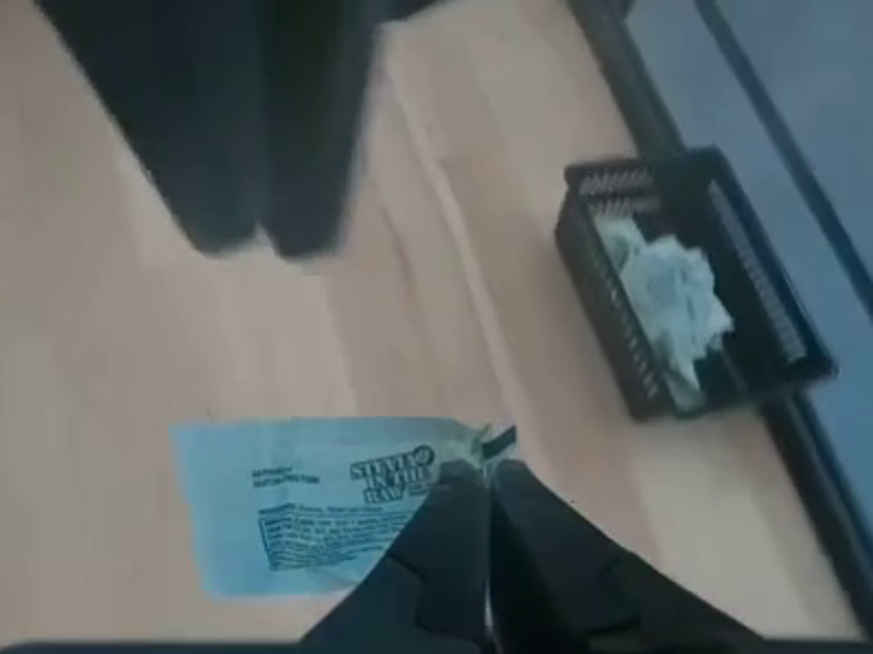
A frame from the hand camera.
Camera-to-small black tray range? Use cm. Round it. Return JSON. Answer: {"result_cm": 44}
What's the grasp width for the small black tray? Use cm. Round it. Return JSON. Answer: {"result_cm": 12}
